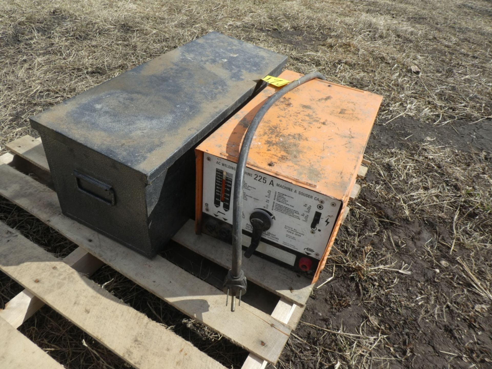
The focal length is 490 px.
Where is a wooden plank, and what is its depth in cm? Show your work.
Pixel: (249, 266)
Edges: (177, 233), (308, 295)
Span in pixels = √((308 - 177)² + (295 - 233)²) = 145 px
True span ≈ 40.1 cm
Depth = focal length · true span / span in pixels = 490 · 40.1 / 145 = 135.5 cm
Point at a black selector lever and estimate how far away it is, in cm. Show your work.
Pixel: (258, 228)
Edges: (248, 258), (264, 210)
Span in pixels = √((264 - 248)² + (258 - 210)²) = 51 px
True span ≈ 13.0 cm
Depth = focal length · true span / span in pixels = 490 · 13.0 / 51 = 124.9 cm
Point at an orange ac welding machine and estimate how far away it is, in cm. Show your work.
Pixel: (284, 172)
Edges: (225, 289), (335, 84)
Span in pixels = √((335 - 225)² + (289 - 84)²) = 233 px
True span ≈ 60.6 cm
Depth = focal length · true span / span in pixels = 490 · 60.6 / 233 = 127.4 cm
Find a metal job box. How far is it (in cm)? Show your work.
Pixel: (146, 138)
Edges: (68, 215), (249, 43)
Span in pixels = √((249 - 68)² + (215 - 43)²) = 250 px
True span ≈ 66.6 cm
Depth = focal length · true span / span in pixels = 490 · 66.6 / 250 = 130.5 cm
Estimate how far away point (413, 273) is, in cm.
155.1
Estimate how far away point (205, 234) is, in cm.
143.5
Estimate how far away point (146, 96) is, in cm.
137.7
